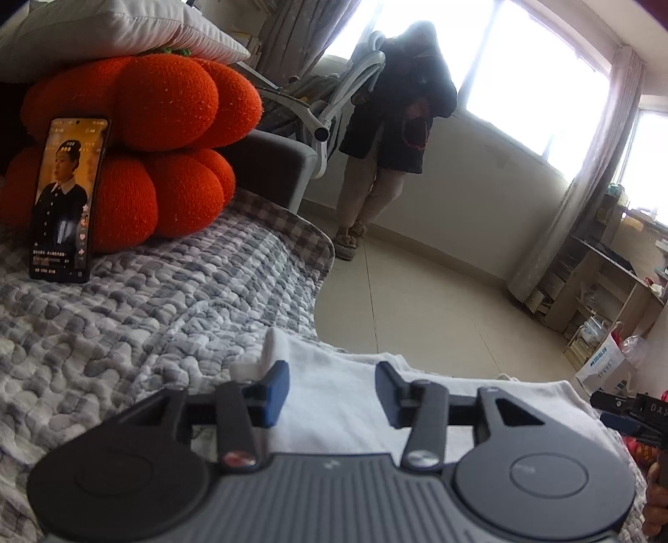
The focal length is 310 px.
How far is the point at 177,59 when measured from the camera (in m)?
0.24

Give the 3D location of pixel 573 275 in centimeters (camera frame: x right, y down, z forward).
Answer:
(175.2, -13.5, 175.7)

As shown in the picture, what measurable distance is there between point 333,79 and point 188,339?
1222 mm

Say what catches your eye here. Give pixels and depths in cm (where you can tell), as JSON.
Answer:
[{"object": "grey quilted bed cover", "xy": [125, 318], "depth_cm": 21.3}, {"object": "lit phone", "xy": [67, 196]}, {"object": "white garment", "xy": [334, 401], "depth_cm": 17.0}, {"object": "orange pumpkin cushion", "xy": [159, 138], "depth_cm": 26.1}]

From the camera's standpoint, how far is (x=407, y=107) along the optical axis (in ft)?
4.05

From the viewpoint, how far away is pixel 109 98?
0.20m

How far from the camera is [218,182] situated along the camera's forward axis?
0.37 metres

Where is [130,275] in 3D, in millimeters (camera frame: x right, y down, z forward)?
(-198, -19, 262)

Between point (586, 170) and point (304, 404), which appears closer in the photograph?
point (304, 404)

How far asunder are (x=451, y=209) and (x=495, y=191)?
368 mm

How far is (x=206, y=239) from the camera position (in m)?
0.39

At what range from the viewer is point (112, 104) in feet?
0.67

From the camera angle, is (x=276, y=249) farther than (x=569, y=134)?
No

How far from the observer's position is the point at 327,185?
198.7 cm

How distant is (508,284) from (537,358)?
0.84m

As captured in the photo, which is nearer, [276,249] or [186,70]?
[186,70]

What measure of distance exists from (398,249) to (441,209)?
0.42 metres

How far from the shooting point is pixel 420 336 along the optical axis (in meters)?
1.21
